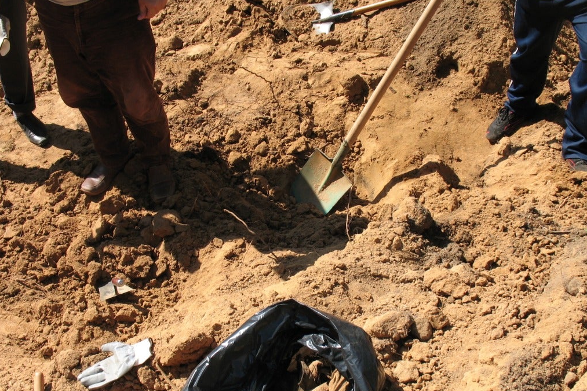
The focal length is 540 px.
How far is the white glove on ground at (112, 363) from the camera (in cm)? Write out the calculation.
Edges: (79, 382), (150, 339)
Real span ≈ 36.9 cm
Span in the image = √((150 − 79)² + (382 − 339)²) = 83 px
Depth = focal length × real span / span in the image = 540 × 36.9 / 83 = 240.1 cm
